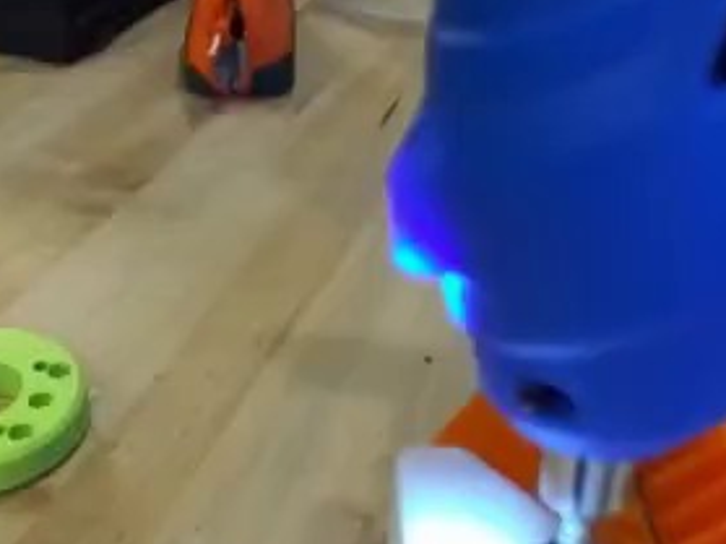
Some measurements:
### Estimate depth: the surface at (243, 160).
24.1 in.

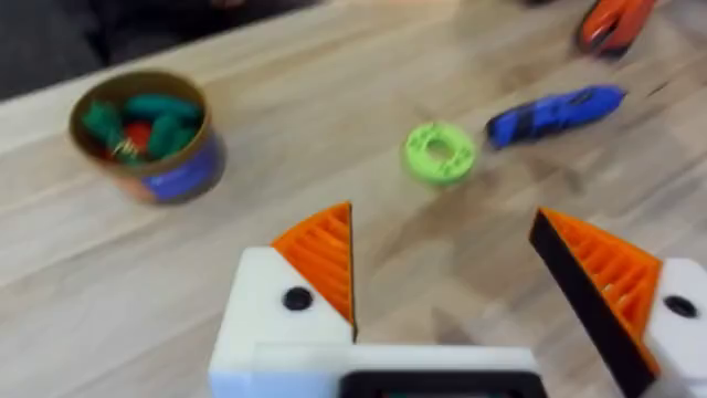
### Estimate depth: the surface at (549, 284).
17.8 in.

